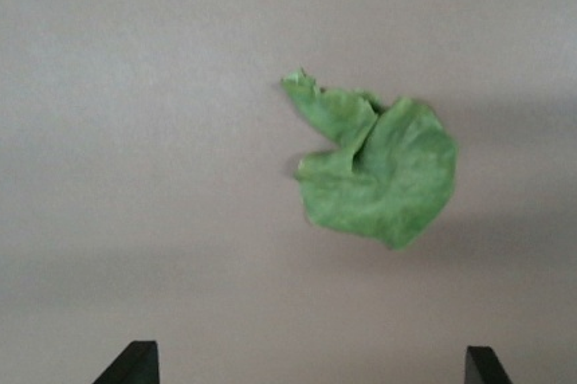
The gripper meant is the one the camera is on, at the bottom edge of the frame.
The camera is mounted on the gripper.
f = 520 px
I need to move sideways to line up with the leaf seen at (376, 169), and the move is 1.2 inches to the right.
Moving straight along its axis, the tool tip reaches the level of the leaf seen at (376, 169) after 7.4 inches.
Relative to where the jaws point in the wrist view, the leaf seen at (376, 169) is 1.9 inches up.
